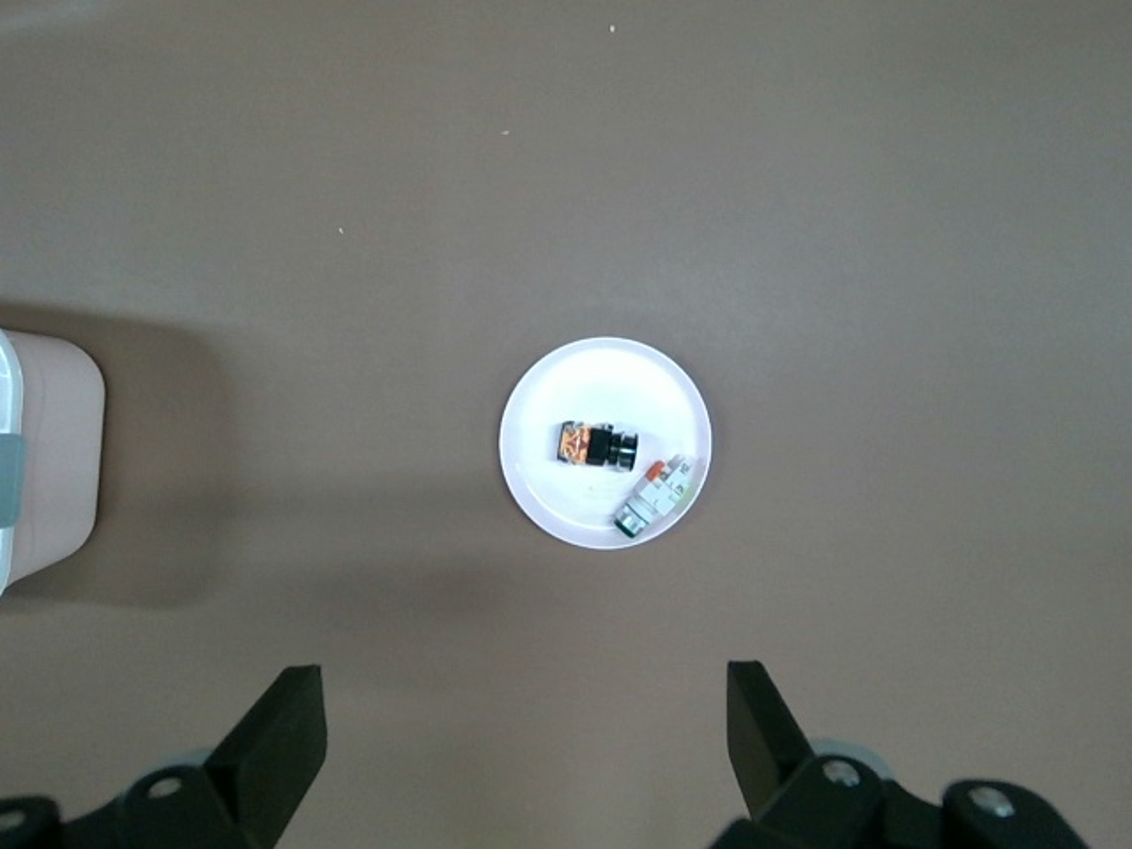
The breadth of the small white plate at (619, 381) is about 186 millimeters.
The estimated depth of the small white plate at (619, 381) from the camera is 605 millimeters.
